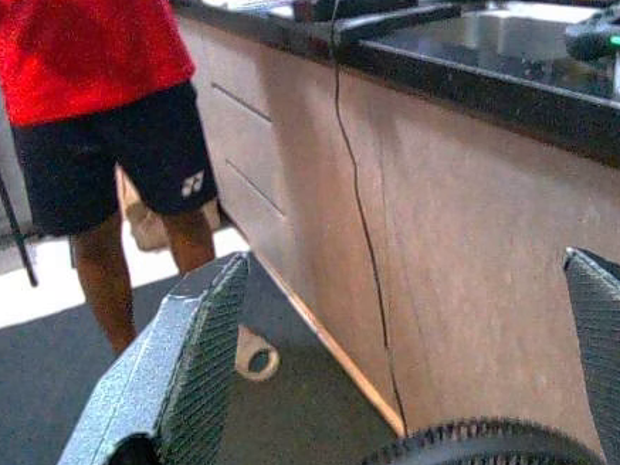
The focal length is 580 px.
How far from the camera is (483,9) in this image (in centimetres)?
93.3

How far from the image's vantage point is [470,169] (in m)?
0.665

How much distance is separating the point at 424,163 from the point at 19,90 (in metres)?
0.662

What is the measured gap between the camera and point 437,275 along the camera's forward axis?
82.1 centimetres

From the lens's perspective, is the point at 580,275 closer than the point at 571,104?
Yes

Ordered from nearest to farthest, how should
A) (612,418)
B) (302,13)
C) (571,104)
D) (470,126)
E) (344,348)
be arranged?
1. (612,418)
2. (571,104)
3. (470,126)
4. (302,13)
5. (344,348)

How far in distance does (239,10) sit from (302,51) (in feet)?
0.750

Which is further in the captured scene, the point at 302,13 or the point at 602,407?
the point at 302,13

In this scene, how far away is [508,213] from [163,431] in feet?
1.979

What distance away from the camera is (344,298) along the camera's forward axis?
1184mm

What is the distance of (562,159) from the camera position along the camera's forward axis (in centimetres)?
52.1

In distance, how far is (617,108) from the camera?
0.442 m

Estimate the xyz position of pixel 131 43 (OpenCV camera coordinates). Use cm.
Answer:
(-29.0, -30.9, 93.7)

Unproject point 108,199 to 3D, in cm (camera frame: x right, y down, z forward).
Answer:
(-37.1, -6.2, 108.3)

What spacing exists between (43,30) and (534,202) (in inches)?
30.21

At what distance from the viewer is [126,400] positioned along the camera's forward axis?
74mm

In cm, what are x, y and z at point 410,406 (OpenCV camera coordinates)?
(17.9, 30.6, 103.7)

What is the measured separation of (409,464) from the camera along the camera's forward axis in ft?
1.491

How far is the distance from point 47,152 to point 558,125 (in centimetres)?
82.8

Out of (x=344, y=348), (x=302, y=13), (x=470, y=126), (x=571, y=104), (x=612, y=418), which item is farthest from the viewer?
(x=344, y=348)

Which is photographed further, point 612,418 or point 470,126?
point 470,126

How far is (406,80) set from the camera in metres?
0.709

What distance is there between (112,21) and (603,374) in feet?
3.171
